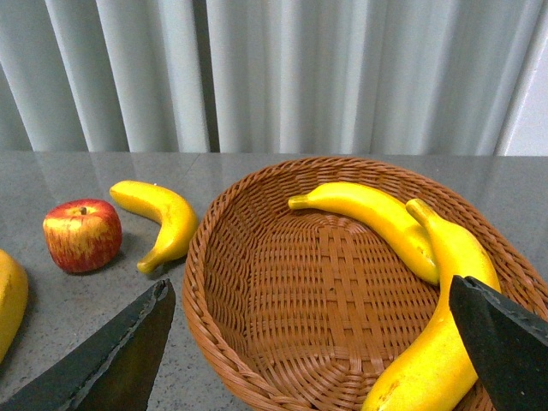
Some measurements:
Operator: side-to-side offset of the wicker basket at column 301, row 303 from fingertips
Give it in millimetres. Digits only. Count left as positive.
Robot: -15
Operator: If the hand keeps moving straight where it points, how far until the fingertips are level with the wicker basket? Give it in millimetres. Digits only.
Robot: 136
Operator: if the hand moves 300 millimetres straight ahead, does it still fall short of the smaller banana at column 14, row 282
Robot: no
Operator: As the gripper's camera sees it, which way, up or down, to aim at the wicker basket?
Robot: down
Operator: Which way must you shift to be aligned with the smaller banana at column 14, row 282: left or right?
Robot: left
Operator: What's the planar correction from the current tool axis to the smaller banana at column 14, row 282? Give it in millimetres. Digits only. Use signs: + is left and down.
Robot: 228, 126
